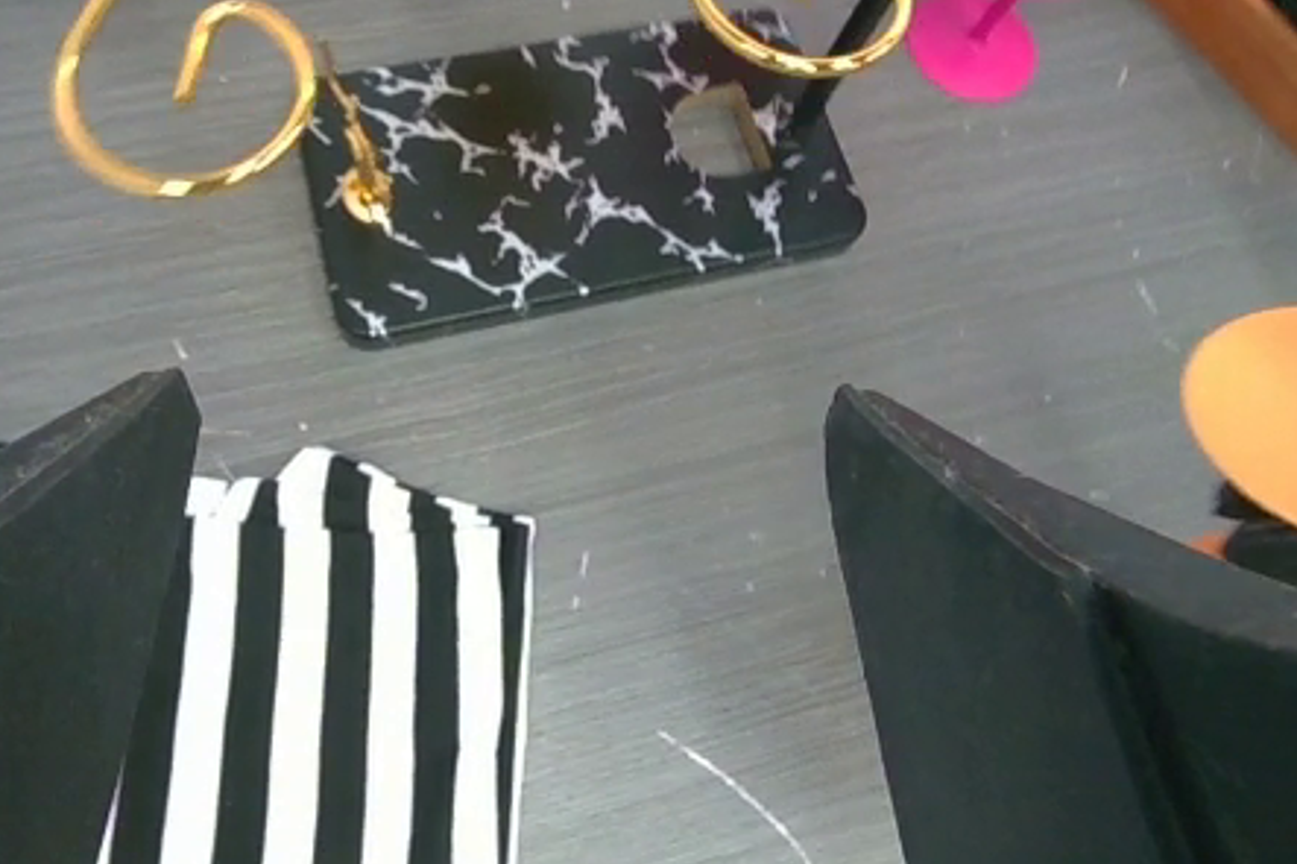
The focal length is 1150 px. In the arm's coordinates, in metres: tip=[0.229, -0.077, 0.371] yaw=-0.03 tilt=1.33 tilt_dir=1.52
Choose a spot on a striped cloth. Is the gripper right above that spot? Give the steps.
Striped cloth: at (311, 815)
Spot straight below the gripper: (436, 688)
Error right in the image ≈ -0.047 m
Error up in the image ≈ -0.047 m
Image right, in the arm's axes = (cos(yaw), sin(yaw)) = (cos(-0.03), sin(-0.03)) = (1.000, -0.030)
Image up, in the arm's axes = (-sin(yaw), cos(yaw)) = (0.030, 1.000)
Move = error right × image right + error up × image up = -0.047 × (1.000, -0.030) + (-0.047) × (0.030, 1.000) = (-0.048, -0.046) m
Target = tip + move = (0.229, -0.077) + (-0.048, -0.046) = (0.181, -0.123) m
Distance to move = √((-0.048)² + (-0.046)²) = 0.066 m
Lined up (within 0.02 m)? 0.066 ≥ 0.02, so no
